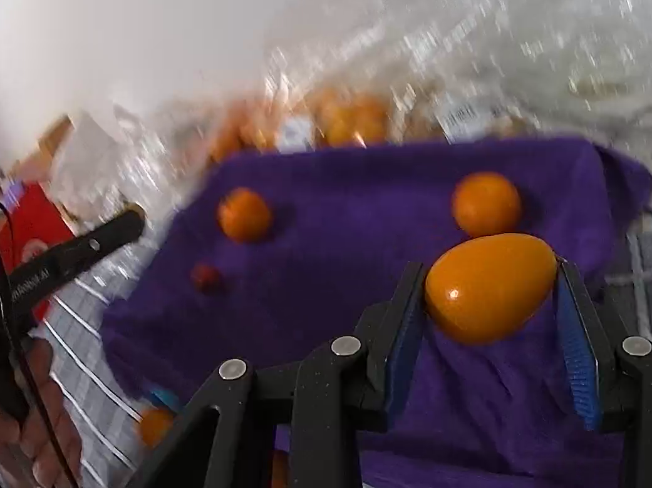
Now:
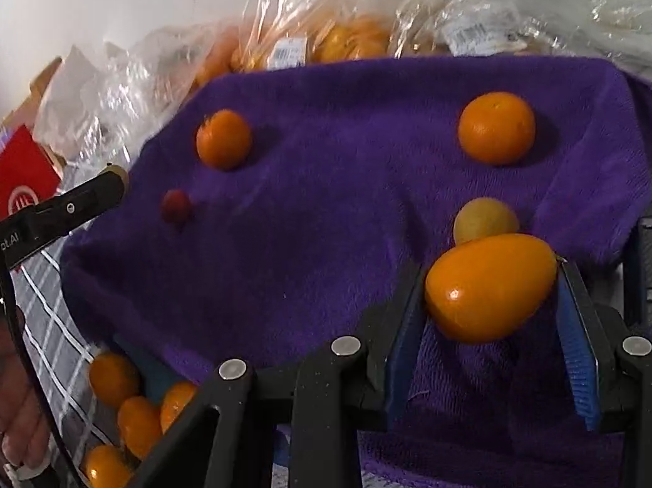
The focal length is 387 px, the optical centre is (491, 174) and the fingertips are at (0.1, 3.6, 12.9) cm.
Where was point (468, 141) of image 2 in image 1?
[463, 220]
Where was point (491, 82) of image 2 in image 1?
[481, 164]
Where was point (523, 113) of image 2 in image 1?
[509, 195]
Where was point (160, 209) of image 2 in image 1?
[192, 280]
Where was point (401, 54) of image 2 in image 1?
[400, 138]
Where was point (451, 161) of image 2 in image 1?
[449, 236]
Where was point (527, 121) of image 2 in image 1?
[513, 201]
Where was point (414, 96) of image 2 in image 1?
[413, 176]
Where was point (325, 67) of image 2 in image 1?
[334, 152]
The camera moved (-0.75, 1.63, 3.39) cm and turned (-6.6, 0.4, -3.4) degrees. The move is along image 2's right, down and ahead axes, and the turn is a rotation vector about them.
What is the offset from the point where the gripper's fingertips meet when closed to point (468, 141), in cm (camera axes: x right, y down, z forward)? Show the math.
Match in image 1: (463, 220)
Lens distortion: small
Without the rotation = (463, 220) rotated by (6.6, -0.4, 3.4) degrees = (459, 173)
Shift in y = 173 − 141 = 32 px
Pixels from centre = 173 − 174 = -1 px
Depth = (focal length × move down − pixels from centre × move ahead) ÷ shift = (387 × 1.63 − (-1) × 3.39) ÷ 32 = (630.81 − (-3.39)) ÷ 32 = 634.2 ÷ 32 = 19.8 cm
Right of the camera = (x − centre x) × depth ÷ focal length = (468 − 491) × 19.8 ÷ 387 = -1.2 cm
Down from the camera = (y − centre y) × depth ÷ focal length = (141 − 174) × 19.8 ÷ 387 = -1.7 cm
From the fingertips = (right, down, depth) − fingertips = (-1.2, -1.7, 19.8) − (0.1, 3.6, 12.9) = (-1.3, -5.3, 6.9) cm
Between the fingers? no
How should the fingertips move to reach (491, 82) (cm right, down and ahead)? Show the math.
Match in image 1: (481, 164)
Lens distortion: small
Without the rotation = (481, 164) rotated by (6.6, -0.4, 3.4) degrees = (480, 118)
Shift in y = 118 − 82 = 36 px
Pixels from centre = 118 − 174 = -56 px
Depth = (focal length × move down − pixels from centre × move ahead) ÷ shift = (387 × 1.63 − (-56) × 3.39) ÷ 36 = (630.81 − (-189.84)) ÷ 36 = 820.65 ÷ 36 = 22.8 cm
Right of the camera = (x − centre x) × depth ÷ focal length = (491 − 491) × 22.8 ÷ 387 = 0.0 cm
Down from the camera = (y − centre y) × depth ÷ focal length = (82 − 174) × 22.8 ÷ 387 = -5.4 cm
From the fingertips = (right, down, depth) − fingertips = (0.0, -5.4, 22.8) − (0.1, 3.6, 12.9) = (-0.1, -9.0, 9.9) cm
Between the fingers? no
